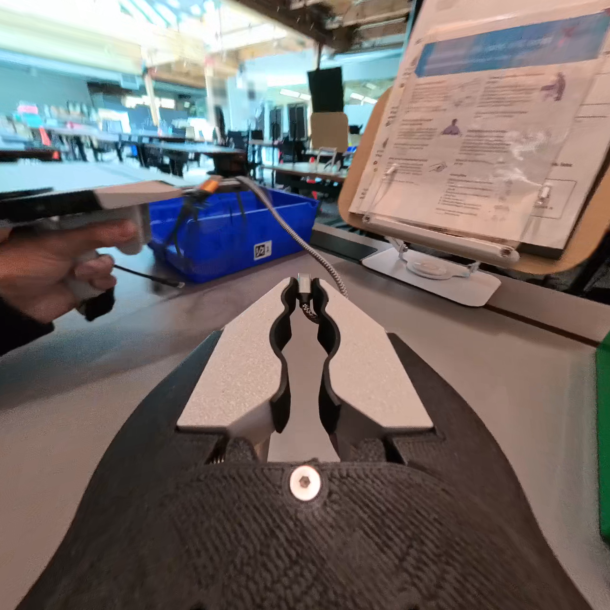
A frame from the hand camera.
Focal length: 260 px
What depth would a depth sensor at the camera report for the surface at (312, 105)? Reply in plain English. From the viewpoint of this photo, the surface at (312, 105) is 181.0 cm away.
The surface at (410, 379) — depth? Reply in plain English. The distance between the lens and the surface at (410, 379) is 7.6 cm.
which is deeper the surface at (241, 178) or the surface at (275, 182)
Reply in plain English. Between the surface at (241, 178) and the surface at (275, 182), the one lying at greater depth is the surface at (275, 182).
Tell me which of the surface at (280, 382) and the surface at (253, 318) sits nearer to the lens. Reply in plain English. Looking at the surface at (280, 382) and the surface at (253, 318), what sits nearer the lens is the surface at (280, 382).
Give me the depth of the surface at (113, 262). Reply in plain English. Seen from the camera, the surface at (113, 262) lies at a depth of 24.9 cm.
